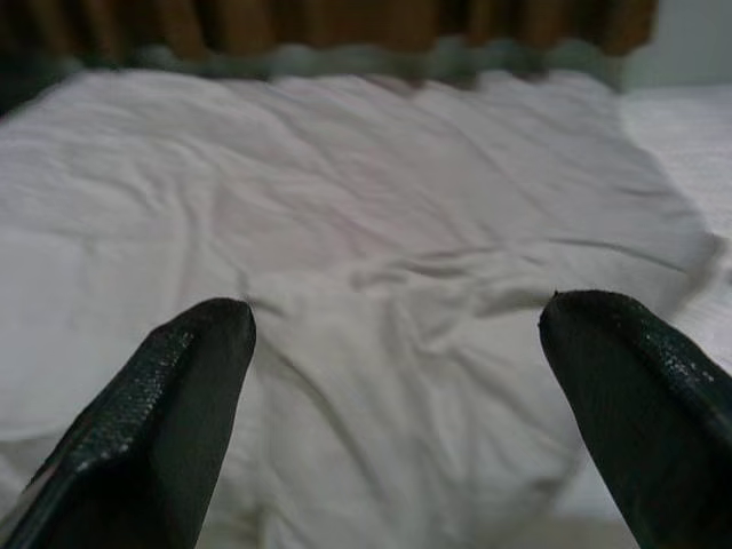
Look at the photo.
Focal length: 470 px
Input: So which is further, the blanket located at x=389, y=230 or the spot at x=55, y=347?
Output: the blanket located at x=389, y=230
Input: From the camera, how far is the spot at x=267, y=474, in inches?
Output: 12.7 in
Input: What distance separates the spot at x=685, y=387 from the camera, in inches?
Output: 2.5 in
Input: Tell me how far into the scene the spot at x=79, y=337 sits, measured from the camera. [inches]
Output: 17.0 in
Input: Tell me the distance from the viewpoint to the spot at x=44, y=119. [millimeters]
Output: 856 mm
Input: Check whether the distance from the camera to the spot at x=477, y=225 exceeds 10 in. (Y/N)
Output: Y
